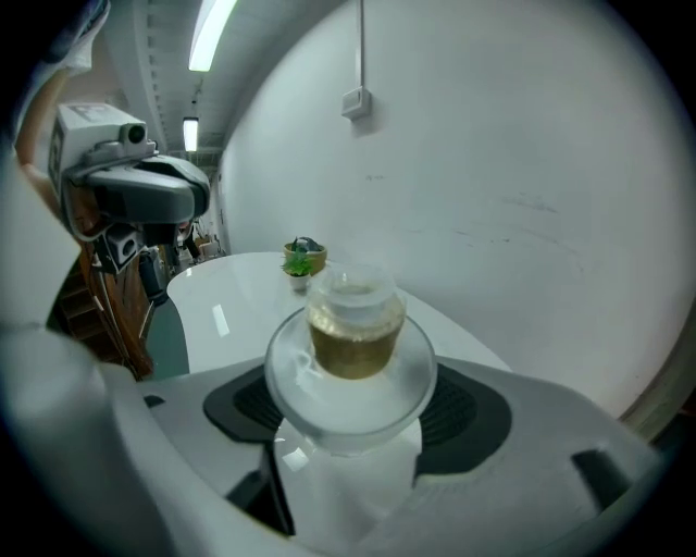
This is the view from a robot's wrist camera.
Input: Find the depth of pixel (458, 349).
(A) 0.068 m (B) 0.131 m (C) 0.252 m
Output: (C) 0.252 m
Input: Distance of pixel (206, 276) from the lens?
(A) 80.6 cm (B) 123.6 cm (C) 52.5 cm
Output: (C) 52.5 cm
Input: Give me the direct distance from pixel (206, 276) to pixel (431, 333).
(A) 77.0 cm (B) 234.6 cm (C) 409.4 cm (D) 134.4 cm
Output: (A) 77.0 cm
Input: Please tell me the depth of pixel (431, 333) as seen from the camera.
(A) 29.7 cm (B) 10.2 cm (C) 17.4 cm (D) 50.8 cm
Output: (A) 29.7 cm
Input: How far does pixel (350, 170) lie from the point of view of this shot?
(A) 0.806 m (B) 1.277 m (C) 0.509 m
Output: (C) 0.509 m
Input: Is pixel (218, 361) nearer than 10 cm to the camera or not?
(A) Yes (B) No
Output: (B) No
